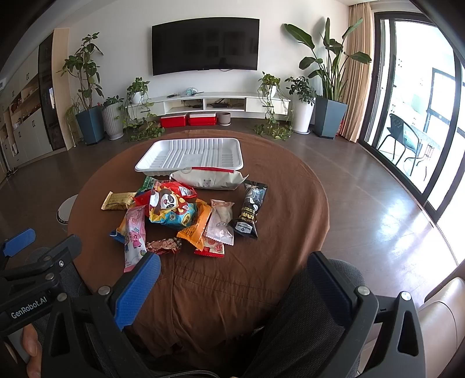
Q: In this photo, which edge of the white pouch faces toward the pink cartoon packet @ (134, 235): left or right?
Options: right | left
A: left
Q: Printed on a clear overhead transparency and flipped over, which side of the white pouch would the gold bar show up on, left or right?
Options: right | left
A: right
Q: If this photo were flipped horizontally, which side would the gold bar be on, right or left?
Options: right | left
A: right
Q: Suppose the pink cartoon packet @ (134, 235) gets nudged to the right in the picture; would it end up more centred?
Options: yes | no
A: yes
